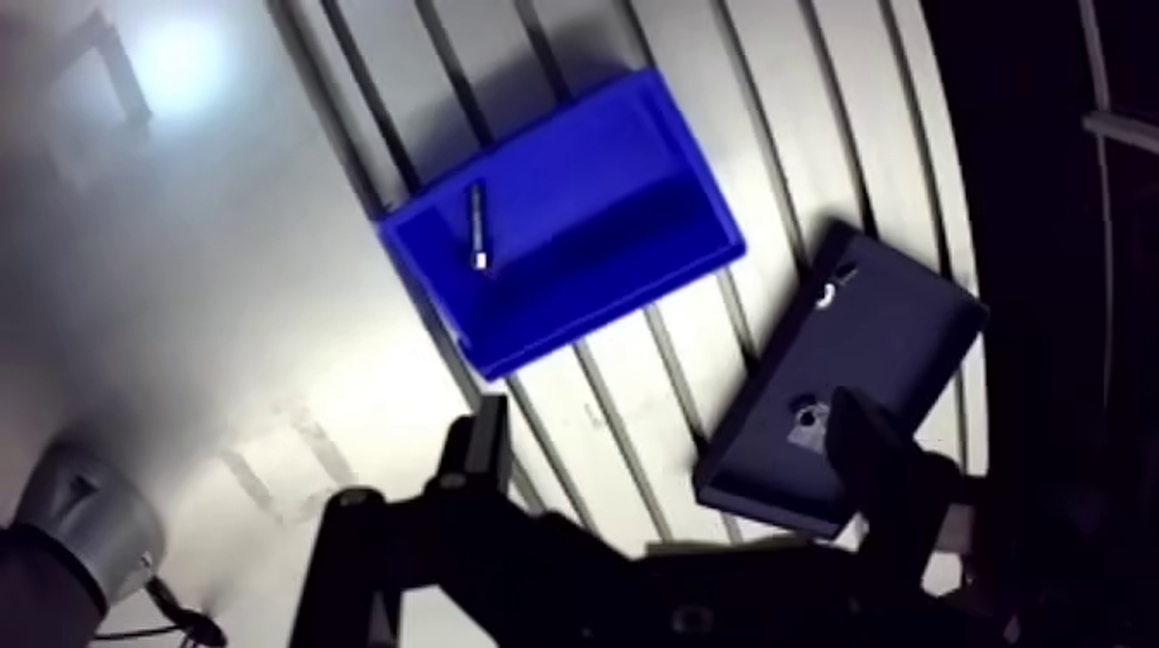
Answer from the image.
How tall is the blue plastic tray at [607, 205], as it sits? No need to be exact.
Roughly 7cm.

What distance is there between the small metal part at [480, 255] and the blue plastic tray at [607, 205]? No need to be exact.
Roughly 8cm.

